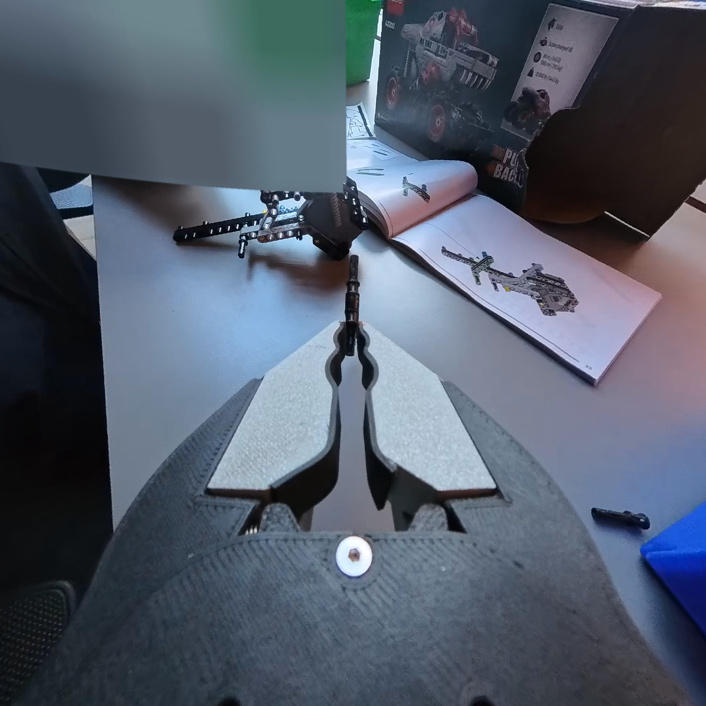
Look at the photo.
Input: How far is the open manual near (516,275) from where the picture was taken in inches? Just the number.
Output: 10.0
Input: Compute the depth of the spare black pin near (619,519) in camera coordinates. I need it in inches. Just the number.
Output: 6.0
Input: Distance of the half-built lego chassis near (305,223) from camera < 17 inches? Return a boolean.
Output: True
Input: Note to self: check how much farther the grey table near (229,363) is from the camera than the blue bin near (680,565). I need it in inches. Just the number.
Output: 3.5
Input: Quick one: the thin black pin near (352,294) or the spot at (368,134), which is farther out from the camera?
Output: spot at (368,134)
Input: Measure how far the spare black pin near (619,519) and the thin black pin near (352,294) are from each other. I need it in inches. Just the number.
Output: 7.0
